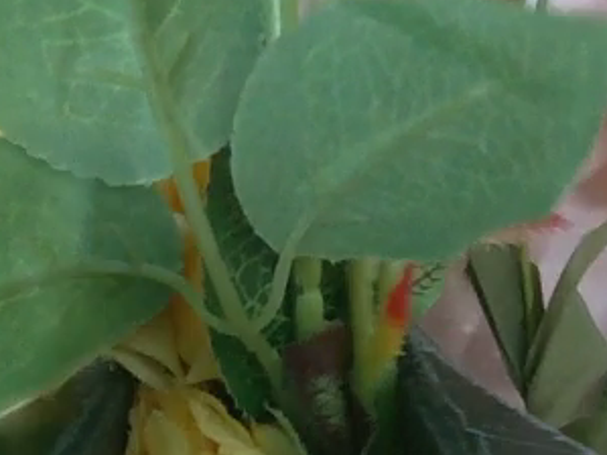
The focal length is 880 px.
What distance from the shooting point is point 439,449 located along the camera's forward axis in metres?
0.09

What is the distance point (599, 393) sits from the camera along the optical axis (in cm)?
16.8

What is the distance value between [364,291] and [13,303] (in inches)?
1.67

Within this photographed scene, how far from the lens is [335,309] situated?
114 millimetres

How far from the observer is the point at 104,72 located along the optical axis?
0.10 m

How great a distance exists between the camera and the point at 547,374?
0.17 metres

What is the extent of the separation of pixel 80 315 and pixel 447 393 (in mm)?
44

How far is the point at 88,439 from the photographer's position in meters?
0.09

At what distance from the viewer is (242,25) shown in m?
0.10

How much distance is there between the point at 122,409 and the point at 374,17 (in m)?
0.06

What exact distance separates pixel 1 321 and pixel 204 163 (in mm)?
30

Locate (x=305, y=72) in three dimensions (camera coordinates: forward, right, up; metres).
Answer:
(0.098, 0.000, 0.017)

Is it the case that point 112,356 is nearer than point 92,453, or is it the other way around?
point 92,453

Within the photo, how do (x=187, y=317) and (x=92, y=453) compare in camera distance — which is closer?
(x=92, y=453)

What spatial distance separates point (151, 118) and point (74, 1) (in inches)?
0.62

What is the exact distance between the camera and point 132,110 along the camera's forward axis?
0.10m

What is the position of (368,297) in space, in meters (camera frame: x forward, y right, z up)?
(0.112, 0.008, -0.009)

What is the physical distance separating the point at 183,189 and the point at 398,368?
0.128 feet

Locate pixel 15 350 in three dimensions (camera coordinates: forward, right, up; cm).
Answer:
(9.8, -3.3, -1.4)

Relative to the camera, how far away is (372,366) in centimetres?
11.6
